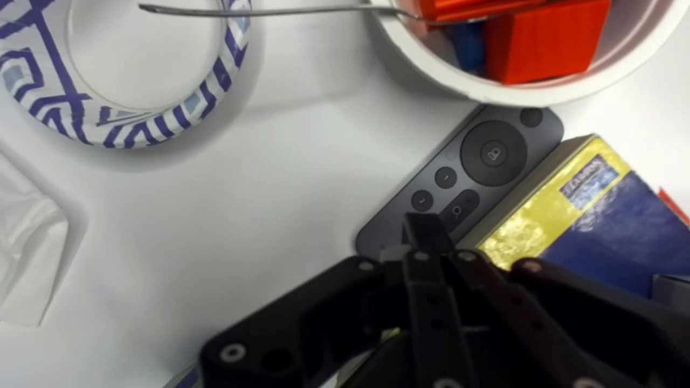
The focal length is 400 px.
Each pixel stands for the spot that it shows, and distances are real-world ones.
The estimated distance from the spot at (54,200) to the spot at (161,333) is eleven centimetres.
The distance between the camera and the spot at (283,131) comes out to twenty-five centimetres.
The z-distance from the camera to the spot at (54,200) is twenty-five centimetres.
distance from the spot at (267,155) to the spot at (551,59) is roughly sixteen centimetres
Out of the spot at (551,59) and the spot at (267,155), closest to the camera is the spot at (551,59).
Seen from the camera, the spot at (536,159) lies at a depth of twenty-four centimetres.
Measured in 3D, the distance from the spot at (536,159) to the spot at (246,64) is eighteen centimetres.
